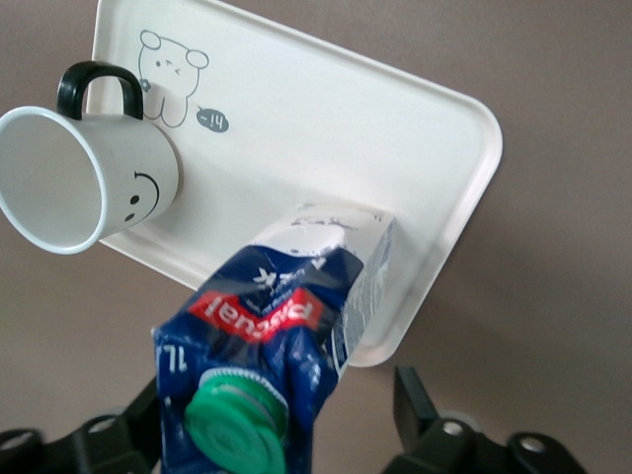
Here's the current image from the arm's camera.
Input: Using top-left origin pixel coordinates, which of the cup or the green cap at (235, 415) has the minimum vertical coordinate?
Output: the cup
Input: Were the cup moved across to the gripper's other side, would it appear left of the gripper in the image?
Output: no
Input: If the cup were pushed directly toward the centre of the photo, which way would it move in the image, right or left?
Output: right
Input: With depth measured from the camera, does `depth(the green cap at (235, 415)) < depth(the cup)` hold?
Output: yes
